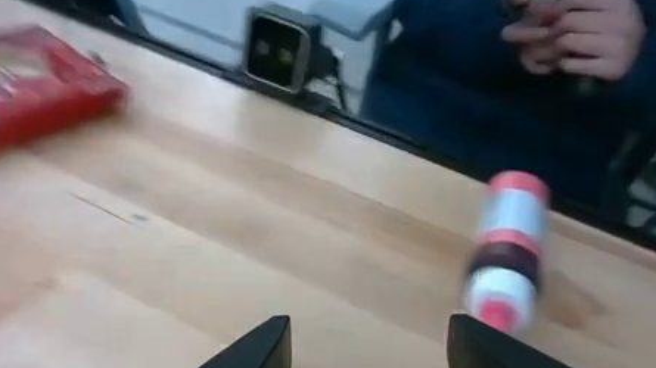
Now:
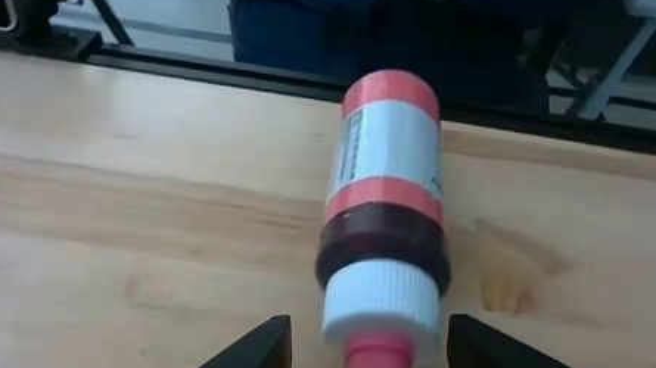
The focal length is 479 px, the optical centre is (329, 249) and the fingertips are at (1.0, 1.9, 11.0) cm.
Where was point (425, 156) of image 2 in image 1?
[538, 226]
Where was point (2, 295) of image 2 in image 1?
[295, 242]
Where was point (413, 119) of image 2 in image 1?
[534, 204]
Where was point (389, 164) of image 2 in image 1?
[519, 224]
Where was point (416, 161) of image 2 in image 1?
[533, 227]
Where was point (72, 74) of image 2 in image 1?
[317, 123]
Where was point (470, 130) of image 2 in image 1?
[565, 219]
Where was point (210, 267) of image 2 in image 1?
[401, 256]
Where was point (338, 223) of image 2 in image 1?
[485, 245]
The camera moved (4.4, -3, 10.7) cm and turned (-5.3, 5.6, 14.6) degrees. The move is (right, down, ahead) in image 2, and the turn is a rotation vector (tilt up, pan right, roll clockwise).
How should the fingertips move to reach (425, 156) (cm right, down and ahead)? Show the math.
In image 1: (538, 226)
Lens distortion: small
Corrected for the turn = (538, 226) rotated by (5.3, -5.6, -14.6) degrees = (470, 138)
Disparity in x = 470 - 425 = 45 px
Pixels from centre = 470 - 329 = 141 px
Depth = (focal length * move right - pixels from centre * move ahead) / disparity = (479 * 4.4 - 141 * 10.7) / 45 = (2107.6 - 1508.7) / 45 = 598.9 / 45 = 13.3 cm
Right of the camera = (x - centre x) * depth / focal length = (425 - 329) * 13.3 / 479 = 2.7 cm
Down from the camera = (y - centre y) * depth / focal length = (156 - 249) * 13.3 / 479 = -2.6 cm
From the fingertips = (right, down, depth) - fingertips = (2.7, -2.6, 13.3) - (1.0, 1.9, 11.0) = (1.7, -4.5, 2.3) cm
Between the fingers? no
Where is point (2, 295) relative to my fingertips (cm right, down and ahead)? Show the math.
In image 1: (295, 242)
Lens distortion: small
Corrected for the turn = (295, 242) rotated by (5.3, -5.6, -14.6) degrees = (241, 213)
Disparity in x = 241 - 2 = 239 px
Pixels from centre = 241 - 329 = -88 px
Depth = (focal length * move right - pixels from centre * move ahead) / disparity = (479 * 4.4 - (-88) * 10.7) / 239 = (2107.6 - (-941.6)) / 239 = 3049.2 / 239 = 12.8 cm
Right of the camera: about -8.9 cm
Down from the camera: about 1.2 cm
From the fingertips = (right, down, depth) - fingertips = (-8.9, 1.2, 12.8) - (1.0, 1.9, 11.0) = (-9.9, -0.7, 1.8) cm
Between the fingers? no
